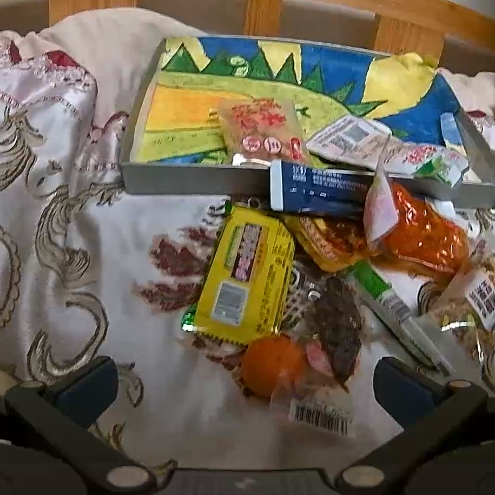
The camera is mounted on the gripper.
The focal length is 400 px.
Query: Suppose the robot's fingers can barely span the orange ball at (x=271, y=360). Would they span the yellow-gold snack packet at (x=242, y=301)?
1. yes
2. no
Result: 2. no
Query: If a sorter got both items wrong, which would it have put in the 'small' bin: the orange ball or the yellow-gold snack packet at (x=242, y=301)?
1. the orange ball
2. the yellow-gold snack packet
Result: 2. the yellow-gold snack packet
